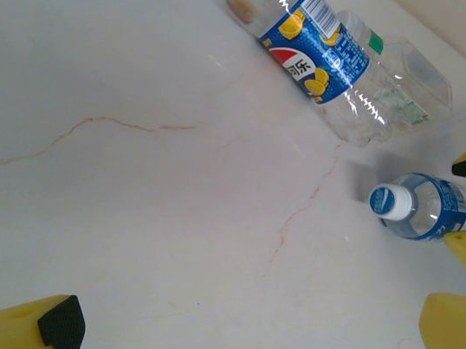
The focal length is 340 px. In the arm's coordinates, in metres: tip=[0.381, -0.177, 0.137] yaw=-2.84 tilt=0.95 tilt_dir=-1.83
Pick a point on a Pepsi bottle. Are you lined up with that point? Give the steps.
Pepsi bottle: pixel (313, 47)
Spot straight below the gripper: (118, 304)
Gap right in the picture ≈ 0.113 m
Gap up in the picture ≈ 0.187 m
Picture right, in the arm's axes = (cos(yaw), sin(yaw)) = (cos(-2.84), sin(-2.84)) = (-0.955, -0.297)
Picture up, in the arm's axes = (-sin(yaw), cos(yaw)) = (0.297, -0.955)
Move = gap right × picture right + gap up × picture up = 0.113 × (-0.955, -0.297) + 0.187 × (0.297, -0.955) = (-0.052, -0.212) m
Target = tip + move = (0.381, -0.177) + (-0.052, -0.212) = (0.329, -0.389) m
Distance to move = √((-0.052)² + (-0.212)²) = 0.218 m
Lined up (within 0.02 m)? 0.218 ≥ 0.02, so no
